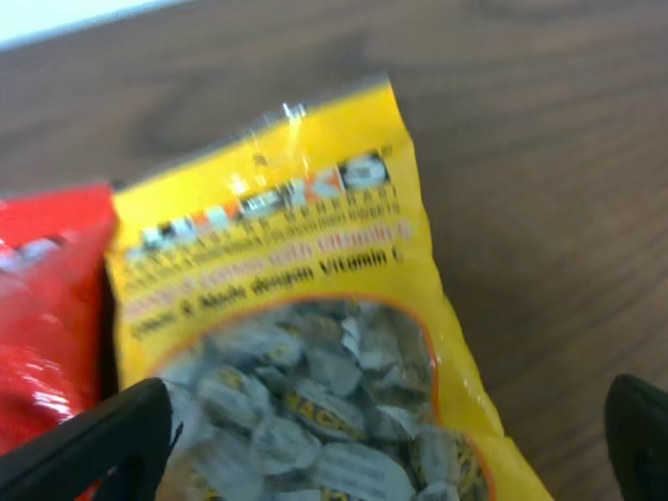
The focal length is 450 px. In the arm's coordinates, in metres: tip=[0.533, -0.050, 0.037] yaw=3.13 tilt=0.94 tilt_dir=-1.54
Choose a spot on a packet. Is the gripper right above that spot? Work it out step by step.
Packet: at (390, 415)
Where the gripper would land: (385, 428)
Gap right in the image: about 0.001 m
Gap up in the image: about 0.003 m
Image right, in the arm's axes = (cos(yaw), sin(yaw)) = (cos(3.13), sin(3.13)) = (-1.000, 0.012)
Image up, in the arm's axes = (-sin(yaw), cos(yaw)) = (-0.012, -1.000)
Move = gap right * image right + gap up * image up = 0.001 * (-1.000, 0.012) + 0.003 * (-0.012, -1.000) = (-0.001, -0.003) m
Target = tip + move = (0.533, -0.050) + (-0.001, -0.003) = (0.532, -0.053) m
Distance to move = sqrt((-0.001)^2 + (-0.003)^2) = 0.003 m
Lined up (within 0.02 m)? 0.003 < 0.02, so yes
